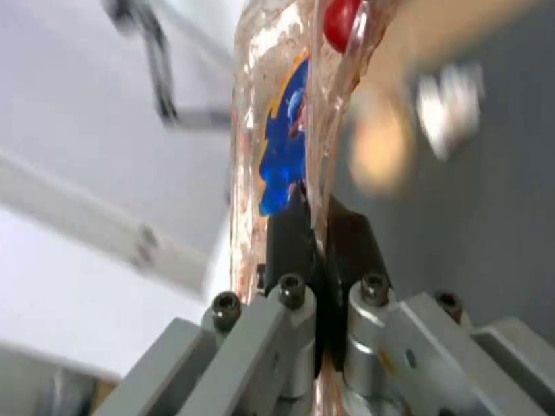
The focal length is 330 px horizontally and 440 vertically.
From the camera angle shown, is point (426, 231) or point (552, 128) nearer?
point (552, 128)

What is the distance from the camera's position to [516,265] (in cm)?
24.6

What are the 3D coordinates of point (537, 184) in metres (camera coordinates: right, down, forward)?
(0.204, -0.014, 0.250)

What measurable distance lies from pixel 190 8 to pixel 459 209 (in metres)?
0.818

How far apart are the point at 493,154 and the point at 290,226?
0.837 feet

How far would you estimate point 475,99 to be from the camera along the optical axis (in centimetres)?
30.9

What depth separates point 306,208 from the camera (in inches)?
4.91

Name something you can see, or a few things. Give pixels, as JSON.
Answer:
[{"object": "red tomato", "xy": [344, 3]}]

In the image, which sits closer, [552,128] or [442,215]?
[552,128]

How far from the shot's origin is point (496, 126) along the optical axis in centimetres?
29.1

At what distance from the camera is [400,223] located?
35.5 cm

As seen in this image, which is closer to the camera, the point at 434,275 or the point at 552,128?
the point at 552,128

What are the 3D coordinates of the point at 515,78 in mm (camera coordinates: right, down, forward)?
(215, -88, 288)

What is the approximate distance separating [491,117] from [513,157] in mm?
41

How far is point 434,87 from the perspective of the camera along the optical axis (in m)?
0.331

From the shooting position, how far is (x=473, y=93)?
0.307 m

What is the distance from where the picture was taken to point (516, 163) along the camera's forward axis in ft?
0.874

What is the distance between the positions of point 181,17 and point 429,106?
2.600 ft
